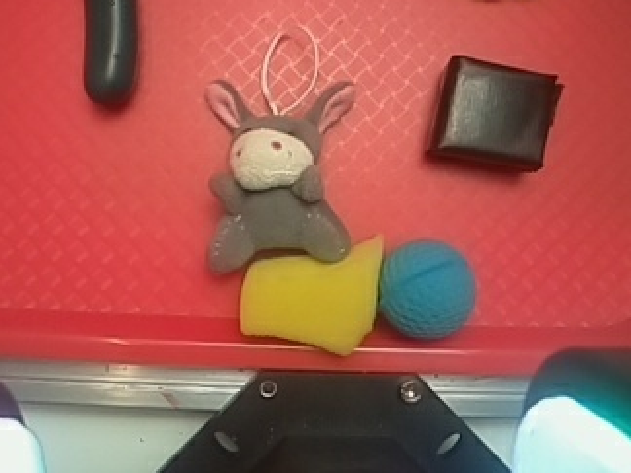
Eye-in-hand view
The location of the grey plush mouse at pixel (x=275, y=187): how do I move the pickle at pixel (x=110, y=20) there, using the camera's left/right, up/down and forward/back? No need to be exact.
73mm right, 74mm down, 18mm back
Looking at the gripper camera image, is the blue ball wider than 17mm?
yes
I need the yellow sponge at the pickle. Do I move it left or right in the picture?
left
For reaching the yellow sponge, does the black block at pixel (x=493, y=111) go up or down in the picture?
down
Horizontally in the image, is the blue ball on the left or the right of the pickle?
right
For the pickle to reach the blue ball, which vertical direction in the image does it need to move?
down
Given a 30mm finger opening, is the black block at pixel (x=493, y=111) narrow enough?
no
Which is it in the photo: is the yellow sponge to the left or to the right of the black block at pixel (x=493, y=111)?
left
